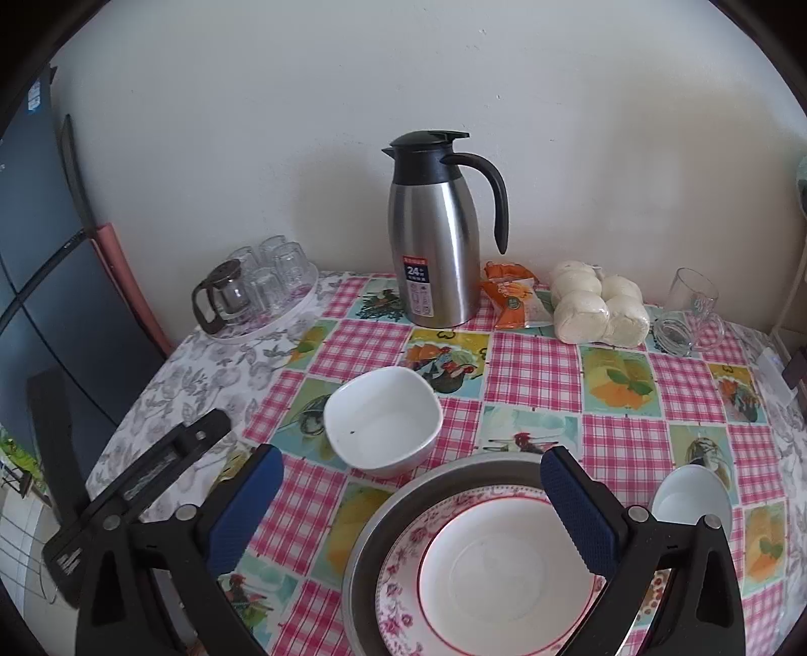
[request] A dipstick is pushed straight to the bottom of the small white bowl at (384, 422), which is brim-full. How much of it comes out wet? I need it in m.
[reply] 0.059
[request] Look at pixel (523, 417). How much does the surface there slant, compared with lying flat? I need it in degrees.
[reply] 0
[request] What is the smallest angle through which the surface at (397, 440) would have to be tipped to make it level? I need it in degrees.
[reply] 2
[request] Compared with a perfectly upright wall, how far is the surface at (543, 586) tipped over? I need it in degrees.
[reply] 82
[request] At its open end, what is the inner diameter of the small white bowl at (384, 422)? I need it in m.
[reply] 0.107
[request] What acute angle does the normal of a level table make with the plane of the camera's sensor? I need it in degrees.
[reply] 40
